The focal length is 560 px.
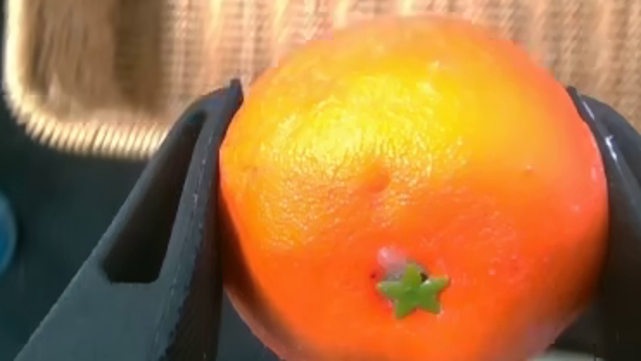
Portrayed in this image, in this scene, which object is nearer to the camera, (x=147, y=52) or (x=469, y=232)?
(x=469, y=232)

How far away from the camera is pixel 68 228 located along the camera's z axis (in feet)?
0.921

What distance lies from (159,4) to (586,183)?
22.3 cm

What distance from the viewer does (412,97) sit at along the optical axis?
85 millimetres

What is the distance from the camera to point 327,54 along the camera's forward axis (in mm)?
97

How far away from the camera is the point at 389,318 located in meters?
0.089

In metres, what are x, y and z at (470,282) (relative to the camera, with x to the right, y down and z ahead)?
(0.023, 0.015, 0.086)

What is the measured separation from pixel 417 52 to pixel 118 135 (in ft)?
0.460

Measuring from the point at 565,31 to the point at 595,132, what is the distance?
159 mm

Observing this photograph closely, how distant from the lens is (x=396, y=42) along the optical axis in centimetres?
9.4

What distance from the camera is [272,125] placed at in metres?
0.092

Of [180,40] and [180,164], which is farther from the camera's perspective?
[180,40]

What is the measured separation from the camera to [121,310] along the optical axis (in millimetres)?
80

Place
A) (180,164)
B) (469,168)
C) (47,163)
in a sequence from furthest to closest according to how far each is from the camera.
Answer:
1. (47,163)
2. (180,164)
3. (469,168)

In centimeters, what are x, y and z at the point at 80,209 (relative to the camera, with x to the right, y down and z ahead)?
(-11.5, 1.4, 27.9)

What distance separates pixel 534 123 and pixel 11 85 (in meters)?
0.185

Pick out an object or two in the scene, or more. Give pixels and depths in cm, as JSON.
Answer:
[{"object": "orange", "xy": [413, 208], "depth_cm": 8.3}]

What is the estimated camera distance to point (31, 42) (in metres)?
0.204
